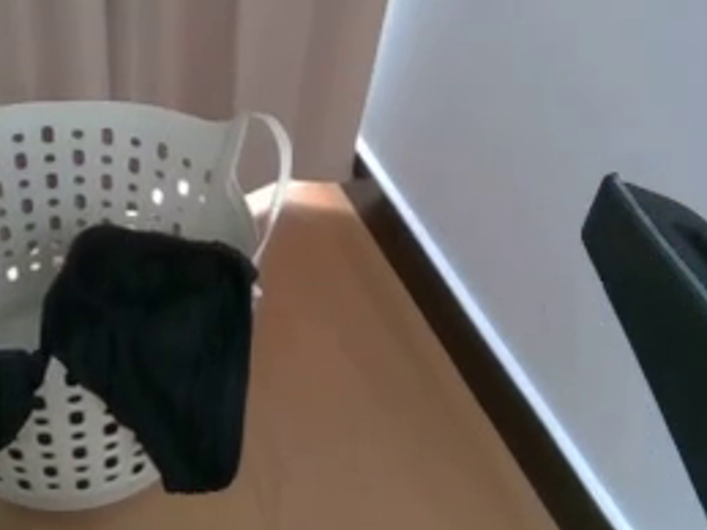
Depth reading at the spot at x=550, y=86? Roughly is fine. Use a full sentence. The distance between the camera and the spot at x=550, y=86 comes out to 956mm.
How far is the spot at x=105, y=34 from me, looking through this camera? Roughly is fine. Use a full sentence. The spot at x=105, y=34 lies at roughly 989mm from the camera.
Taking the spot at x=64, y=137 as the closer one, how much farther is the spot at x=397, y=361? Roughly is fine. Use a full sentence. Measured from the camera, the spot at x=397, y=361 sits behind the spot at x=64, y=137 by 220mm.
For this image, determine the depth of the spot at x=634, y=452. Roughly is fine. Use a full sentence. The depth at the spot at x=634, y=452 is 966mm.
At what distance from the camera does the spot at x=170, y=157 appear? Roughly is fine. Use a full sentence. The z-distance from the camera to the spot at x=170, y=157 is 1009mm.
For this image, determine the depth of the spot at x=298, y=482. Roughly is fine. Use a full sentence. From where the picture was taken, the spot at x=298, y=482 is about 1056mm away.
